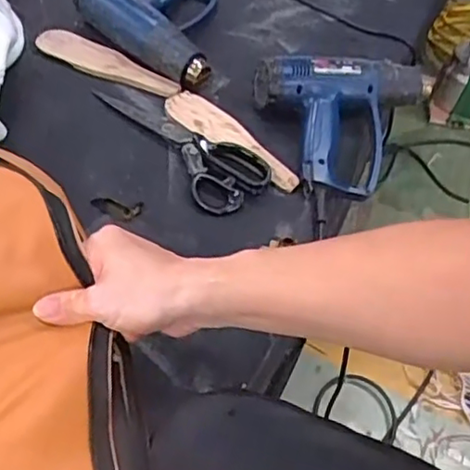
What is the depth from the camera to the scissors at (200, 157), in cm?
80.3
